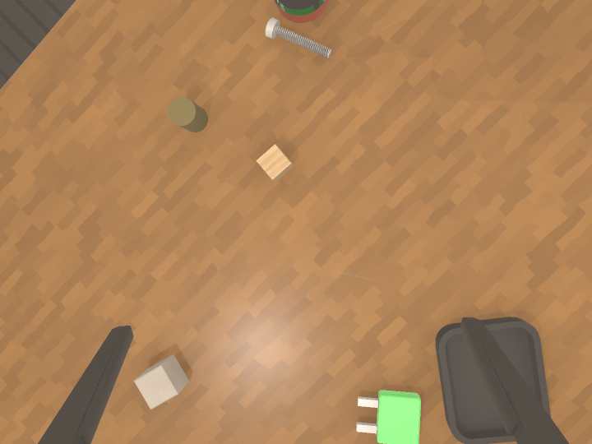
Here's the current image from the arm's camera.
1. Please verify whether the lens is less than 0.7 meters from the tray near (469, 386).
yep
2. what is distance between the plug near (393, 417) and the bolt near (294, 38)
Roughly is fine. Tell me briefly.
Approximately 0.32 meters.
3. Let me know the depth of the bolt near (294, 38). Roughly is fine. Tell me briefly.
0.35 meters or so.
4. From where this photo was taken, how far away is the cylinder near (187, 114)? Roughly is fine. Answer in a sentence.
That's 0.34 meters.
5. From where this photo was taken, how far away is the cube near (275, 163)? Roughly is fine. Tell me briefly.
Close to 0.35 meters.
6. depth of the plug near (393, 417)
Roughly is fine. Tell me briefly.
0.35 meters.
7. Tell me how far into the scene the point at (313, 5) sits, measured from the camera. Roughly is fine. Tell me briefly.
0.33 meters.
